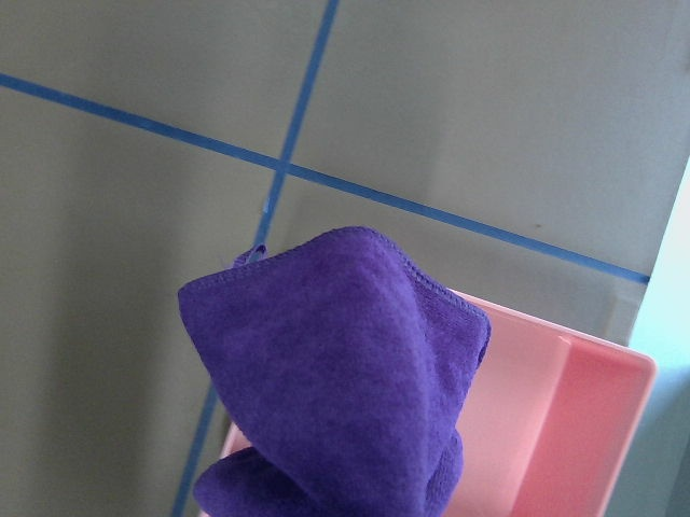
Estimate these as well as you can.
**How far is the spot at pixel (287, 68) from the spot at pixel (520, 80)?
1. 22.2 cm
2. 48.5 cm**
1

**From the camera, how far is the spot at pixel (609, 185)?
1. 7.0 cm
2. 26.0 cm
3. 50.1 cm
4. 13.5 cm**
3

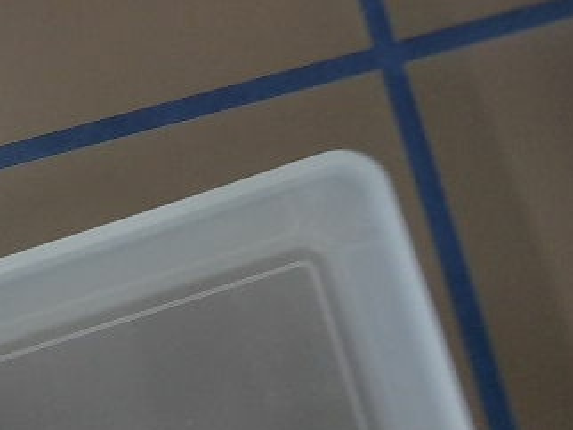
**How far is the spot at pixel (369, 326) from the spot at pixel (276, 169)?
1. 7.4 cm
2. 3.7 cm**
1

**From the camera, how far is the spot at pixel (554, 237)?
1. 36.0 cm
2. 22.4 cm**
1

